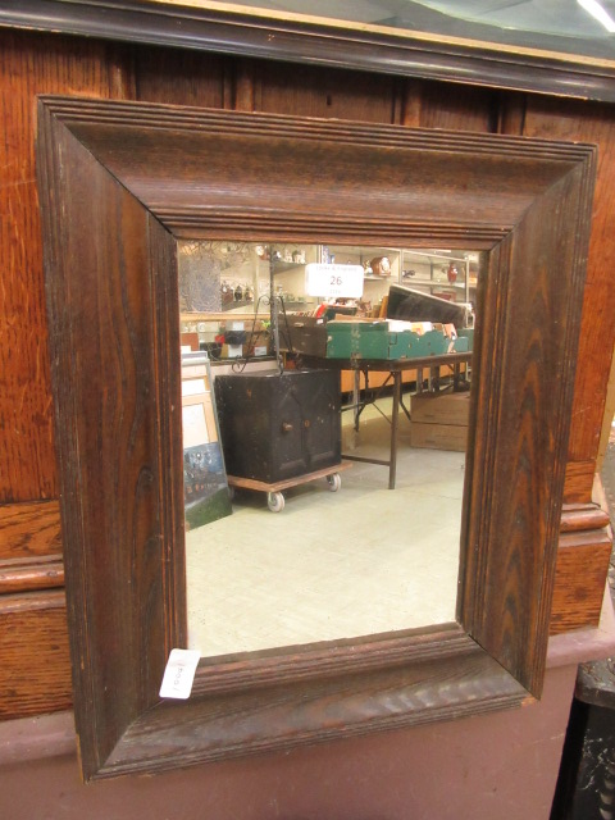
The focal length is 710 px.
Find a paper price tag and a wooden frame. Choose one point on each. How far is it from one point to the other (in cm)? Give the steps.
Paper price tag: pixel (333, 281), depth ≈ 73.3 cm
Wooden frame: pixel (140, 405), depth ≈ 66.9 cm
Difference in the image plane ≈ 22.4 cm
Depth difference = 73.3 − 66.9 = 6.4 cm
Distance = √(difference in the image plane² + depth difference²) = √(22.4² + 6.4²) = 23.3 cm
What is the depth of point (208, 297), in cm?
71.0
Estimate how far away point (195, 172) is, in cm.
64.1
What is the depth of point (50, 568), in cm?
71.9
